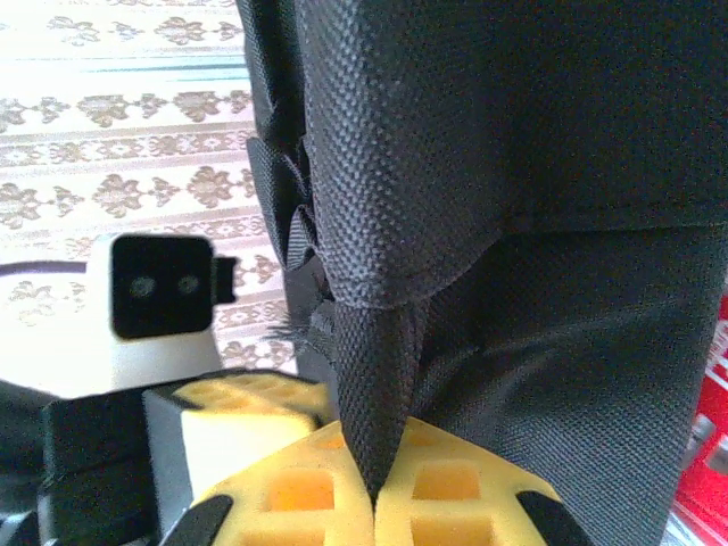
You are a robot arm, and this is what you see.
Estimate depth: pixel (56, 133). Use inches. A rough figure will do. Tell me briefly. Answer: Approximately 26 inches.
Pixel (532, 167) and pixel (399, 189): which of them is farther from the lens? Tell me briefly. Answer: Pixel (532, 167) is deeper.
Depth reading at pixel (606, 476)? Use inches. A rough figure will do. Tell me briefly. Answer: It's roughly 4 inches from the lens.
In three-dimensional space, how far apart are pixel (57, 46) and pixel (606, 476)? Use inches. A rough figure will do. Tell me briefly. Answer: Approximately 31 inches.
